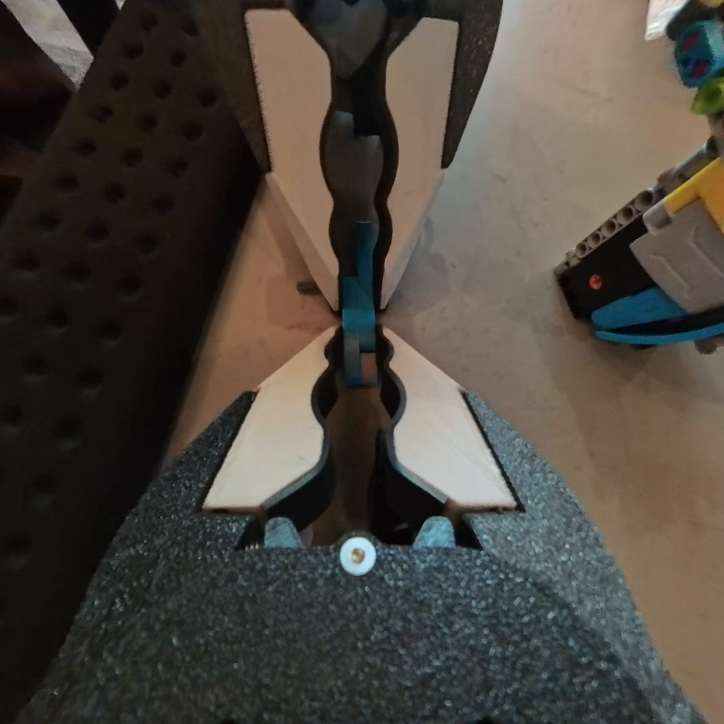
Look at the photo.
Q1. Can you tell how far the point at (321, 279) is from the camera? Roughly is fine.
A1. 5 in

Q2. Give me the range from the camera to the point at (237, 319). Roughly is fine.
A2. 6 in

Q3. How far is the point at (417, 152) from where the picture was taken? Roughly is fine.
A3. 5 in

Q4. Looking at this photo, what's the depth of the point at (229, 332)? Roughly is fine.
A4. 6 in

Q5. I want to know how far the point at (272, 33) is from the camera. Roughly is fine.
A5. 4 in

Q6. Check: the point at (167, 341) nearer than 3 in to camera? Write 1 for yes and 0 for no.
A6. 0

